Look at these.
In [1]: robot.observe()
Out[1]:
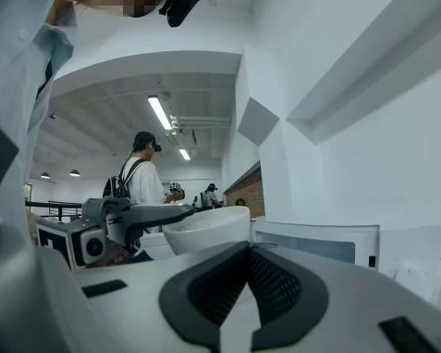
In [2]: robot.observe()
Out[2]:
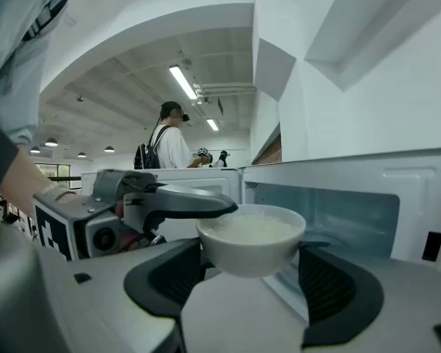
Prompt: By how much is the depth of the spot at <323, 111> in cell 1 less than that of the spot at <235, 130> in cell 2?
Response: 406.3 centimeters

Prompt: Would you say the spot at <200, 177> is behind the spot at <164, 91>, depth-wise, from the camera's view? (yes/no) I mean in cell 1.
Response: Yes

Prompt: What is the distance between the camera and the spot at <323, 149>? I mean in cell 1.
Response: About 54.5 centimeters

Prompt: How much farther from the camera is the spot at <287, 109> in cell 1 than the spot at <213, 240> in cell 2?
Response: 49.1 centimeters

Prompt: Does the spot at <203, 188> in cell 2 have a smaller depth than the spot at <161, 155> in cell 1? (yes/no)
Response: Yes

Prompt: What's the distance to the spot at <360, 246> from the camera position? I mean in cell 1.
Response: About 14.8 centimeters

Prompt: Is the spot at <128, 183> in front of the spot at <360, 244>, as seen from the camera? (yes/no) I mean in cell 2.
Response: Yes

